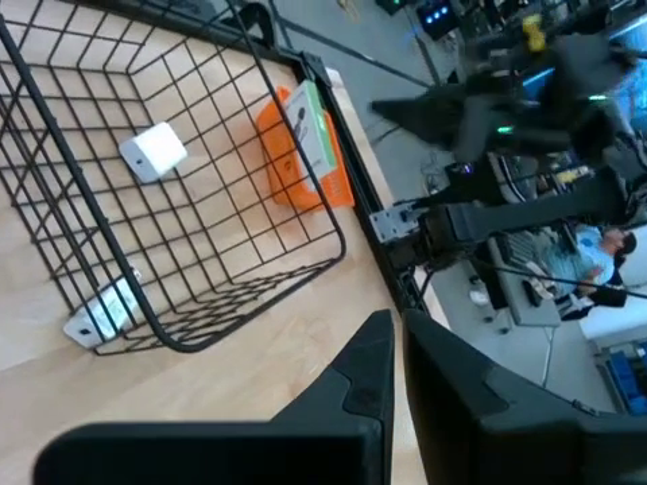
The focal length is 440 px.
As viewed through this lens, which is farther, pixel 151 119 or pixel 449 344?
pixel 151 119

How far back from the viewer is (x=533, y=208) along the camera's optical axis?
64.6 cm

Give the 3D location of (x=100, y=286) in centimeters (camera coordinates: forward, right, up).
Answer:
(34.4, -17.0, -3.4)

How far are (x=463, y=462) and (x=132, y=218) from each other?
14.92 inches

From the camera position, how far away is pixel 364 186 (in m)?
0.76

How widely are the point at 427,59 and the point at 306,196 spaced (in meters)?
5.21

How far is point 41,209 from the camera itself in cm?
33.5

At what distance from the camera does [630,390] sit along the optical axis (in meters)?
4.77

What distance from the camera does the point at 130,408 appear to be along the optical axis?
1.078ft

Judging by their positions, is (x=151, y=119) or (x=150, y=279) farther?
(x=151, y=119)

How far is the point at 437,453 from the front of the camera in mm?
76

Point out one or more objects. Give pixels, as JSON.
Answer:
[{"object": "red basket", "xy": [316, 165]}, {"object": "printed packet", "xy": [305, 124]}]

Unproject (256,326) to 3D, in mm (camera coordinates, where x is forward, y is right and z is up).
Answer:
(457, -68, -87)

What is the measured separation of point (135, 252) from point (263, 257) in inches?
6.12

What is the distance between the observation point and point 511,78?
1.311 ft

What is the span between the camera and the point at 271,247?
1.720ft

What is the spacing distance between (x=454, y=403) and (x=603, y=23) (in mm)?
1473

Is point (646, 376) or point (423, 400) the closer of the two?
point (423, 400)
